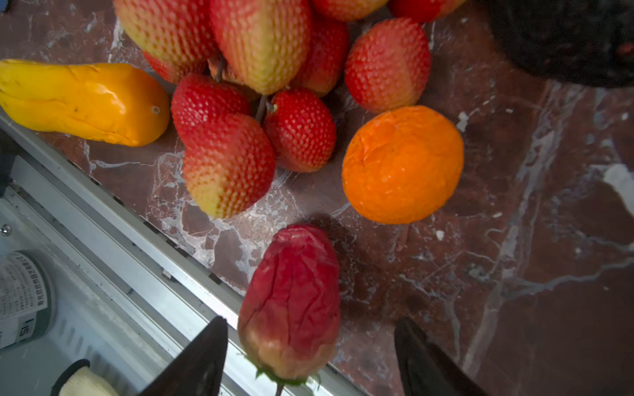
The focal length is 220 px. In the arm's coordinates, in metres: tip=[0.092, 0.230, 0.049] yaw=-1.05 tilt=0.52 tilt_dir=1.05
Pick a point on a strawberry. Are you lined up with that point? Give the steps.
Strawberry: pixel (292, 291)
Where the gripper would land: (306, 326)
Error right in the image ≈ -0.007 m
Error up in the image ≈ 0.013 m
Image right, in the arm's axes = (cos(yaw), sin(yaw)) = (cos(-1.05), sin(-1.05)) = (0.498, -0.867)
Image up, in the arm's axes = (-sin(yaw), cos(yaw)) = (0.867, 0.498)
Move = error right × image right + error up × image up = -0.007 × (0.498, -0.867) + 0.013 × (0.867, 0.498) = (0.008, 0.013) m
Goal = tip + move = (0.092, 0.230) + (0.008, 0.013) = (0.100, 0.243) m
Length of the move = √(0.008² + 0.013²) = 0.015 m
Lined up (within 0.02 m)? 0.015 < 0.02, so yes
